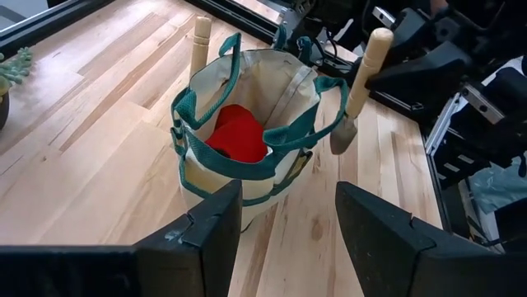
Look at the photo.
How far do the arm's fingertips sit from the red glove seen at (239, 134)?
0.224 meters

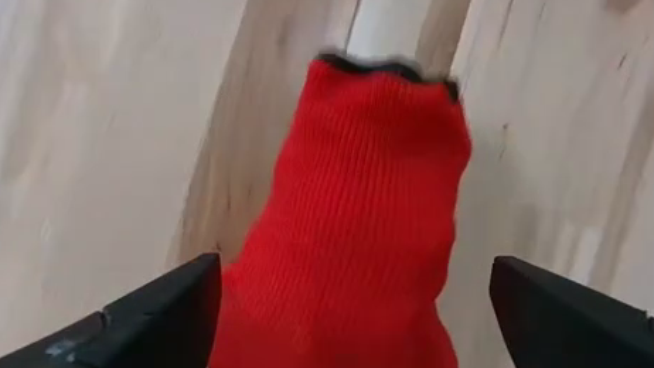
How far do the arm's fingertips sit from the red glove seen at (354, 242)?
0.022 meters

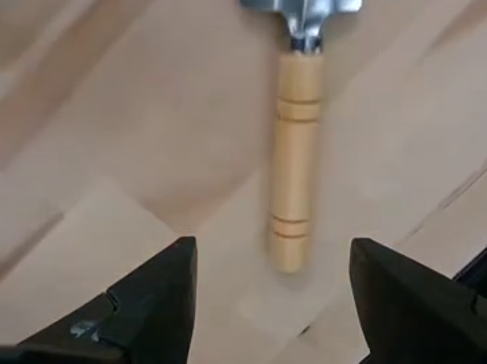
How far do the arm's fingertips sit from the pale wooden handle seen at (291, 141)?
0.073 meters

